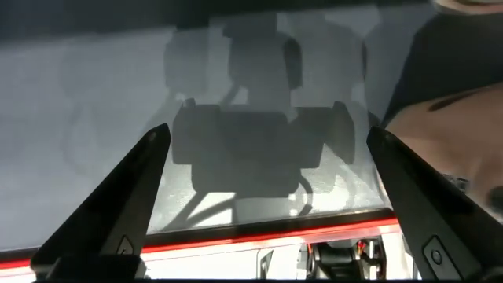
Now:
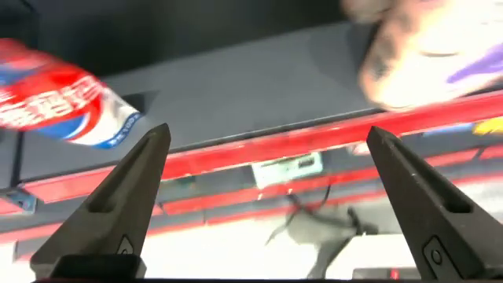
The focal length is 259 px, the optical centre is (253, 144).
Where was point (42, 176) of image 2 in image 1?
out of view
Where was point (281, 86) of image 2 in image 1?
[245, 153]
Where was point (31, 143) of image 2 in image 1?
out of view
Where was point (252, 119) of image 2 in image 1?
[184, 220]
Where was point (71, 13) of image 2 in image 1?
out of view
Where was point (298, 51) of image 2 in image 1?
[286, 71]
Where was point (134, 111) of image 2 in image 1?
out of view
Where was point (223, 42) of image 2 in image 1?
[123, 22]
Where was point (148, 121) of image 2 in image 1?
out of view
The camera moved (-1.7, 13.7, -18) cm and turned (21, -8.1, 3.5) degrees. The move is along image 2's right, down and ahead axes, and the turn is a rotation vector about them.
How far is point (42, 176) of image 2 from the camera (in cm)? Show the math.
Same point in image 1: out of view, so can't triangulate
Depth ~ 33.6 cm
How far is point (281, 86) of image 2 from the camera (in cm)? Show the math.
Same point in image 1: (245, 153)
Lens distortion: small
Without the rotation = (245, 153) rotated by (-21, 8.1, -3.5) degrees = (287, 254)
Shift in y = 254 - 86 = 168 px
Pixels from centre = 254 - 144 = 110 px
Depth = (focal length * move down - pixels from centre * move ahead) / shift = (259 * 13.7 - 110 * (-18)) / 168 = (3548.3 - (-1980)) / 168 = 5528.3 / 168 = 32.9 cm
